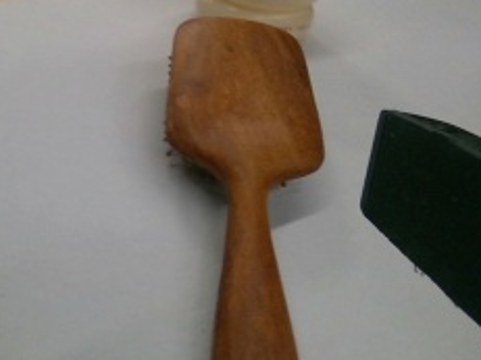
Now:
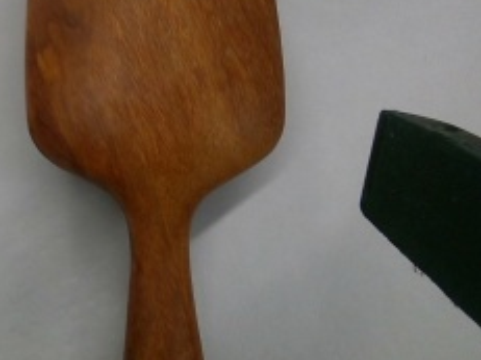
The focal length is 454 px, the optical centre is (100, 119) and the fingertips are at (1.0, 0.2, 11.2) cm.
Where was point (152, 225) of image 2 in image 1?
[245, 184]
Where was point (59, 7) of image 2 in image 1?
[191, 79]
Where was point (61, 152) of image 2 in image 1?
[188, 142]
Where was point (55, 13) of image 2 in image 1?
[188, 81]
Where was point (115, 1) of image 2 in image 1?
[224, 79]
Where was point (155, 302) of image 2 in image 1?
[246, 223]
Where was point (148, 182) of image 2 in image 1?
[243, 159]
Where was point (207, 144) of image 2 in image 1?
[278, 148]
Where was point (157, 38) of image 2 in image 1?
[248, 96]
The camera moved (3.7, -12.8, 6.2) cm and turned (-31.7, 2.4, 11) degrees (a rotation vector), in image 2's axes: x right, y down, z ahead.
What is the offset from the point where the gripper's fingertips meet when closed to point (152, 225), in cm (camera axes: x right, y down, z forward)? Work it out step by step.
Match in image 1: (245, 184)
Lens distortion: small
Corrected for the turn = (245, 184) rotated by (31.7, -2.4, -11) degrees = (221, -108)
Shift in y = -108 − 225 = -333 px
Pixels from centre = -108 − 119 = -227 px
Depth = (focal length × move down − pixels from centre × move ahead) / shift = (454 × (-12.8) − (-227) × 6.2) / (-333) = (-5811.2 − (-1407.4)) / (-333) = -4403.8 / (-333) = 13.2 cm
Right of the camera = (x − centre x) × depth / focal length = (152 − 100) × 13.2 / 454 = 1.5 cm
Down from the camera = (y − centre y) × depth / focal length = (225 − 119) × 13.2 / 454 = 3.1 cm
From the fingertips = (right, down, depth) − fingertips = (1.5, 3.1, 13.2) − (1.0, 0.2, 11.2) = (0.5, 2.9, 2.0) cm
Between the fingers? no
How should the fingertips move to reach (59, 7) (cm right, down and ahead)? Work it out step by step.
Match in image 1: (191, 79)
Lens distortion: small
Corrected for the turn = (191, 79) rotated by (31.7, -2.4, -11) degrees = (151, -238)
Shift in y = -238 − 7 = -245 px
Pixels from centre = -238 − 119 = -357 px
Depth = (focal length × move down − pixels from centre × move ahead) / shift = (454 × (-12.8) − (-357) × 6.2) / (-245) = (-5811.2 − (-2213.4)) / (-245) = -3597.8 / (-245) = 14.7 cm
Right of the camera = (x − centre x) × depth / focal length = (59 − 100) × 14.7 / 454 = -1.3 cm
Down from the camera = (y − centre y) × depth / focal length = (7 − 119) × 14.7 / 454 = -3.6 cm
From the fingertips = (right, down, depth) − fingertips = (-1.3, -3.6, 14.7) − (1.0, 0.2, 11.2) = (-2.3, -3.8, 3.5) cm
Between the fingers? no
